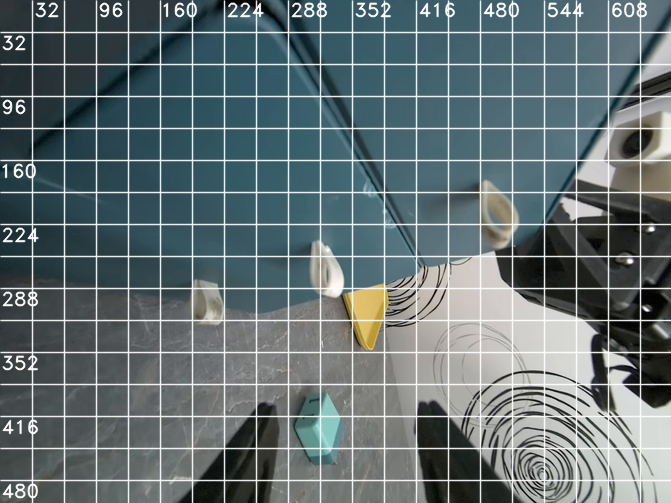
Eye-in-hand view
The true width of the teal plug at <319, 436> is 4.6cm.
